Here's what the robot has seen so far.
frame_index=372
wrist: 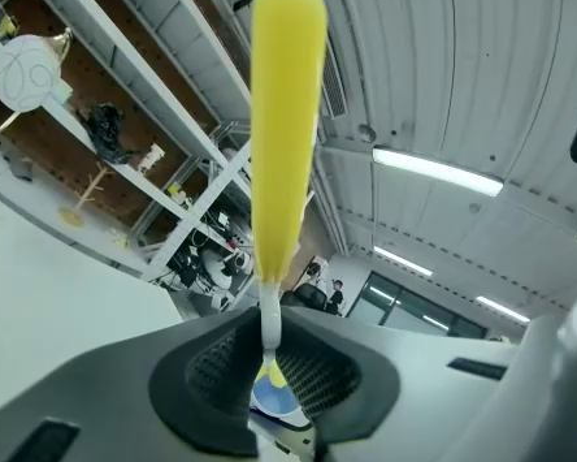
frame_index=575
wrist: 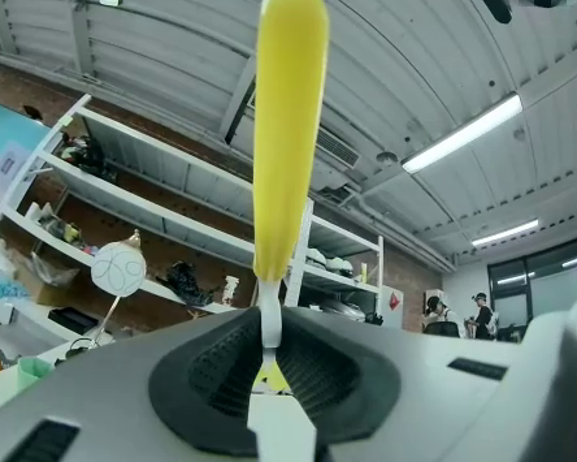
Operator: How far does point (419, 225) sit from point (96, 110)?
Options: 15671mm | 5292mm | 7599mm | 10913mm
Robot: 5292mm
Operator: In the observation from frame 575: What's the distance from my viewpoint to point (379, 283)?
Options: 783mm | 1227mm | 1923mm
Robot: 1923mm
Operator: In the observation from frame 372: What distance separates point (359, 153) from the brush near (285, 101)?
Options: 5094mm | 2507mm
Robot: 2507mm
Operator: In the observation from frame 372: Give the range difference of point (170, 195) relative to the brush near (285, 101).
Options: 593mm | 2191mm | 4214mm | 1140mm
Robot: 1140mm
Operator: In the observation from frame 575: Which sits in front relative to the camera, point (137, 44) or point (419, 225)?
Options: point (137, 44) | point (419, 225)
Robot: point (137, 44)
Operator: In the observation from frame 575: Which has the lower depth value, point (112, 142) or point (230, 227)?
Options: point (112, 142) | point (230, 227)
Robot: point (112, 142)
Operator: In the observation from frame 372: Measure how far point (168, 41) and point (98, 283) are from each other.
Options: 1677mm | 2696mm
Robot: 1677mm
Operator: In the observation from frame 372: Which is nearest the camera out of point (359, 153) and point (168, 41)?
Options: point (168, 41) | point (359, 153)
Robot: point (168, 41)
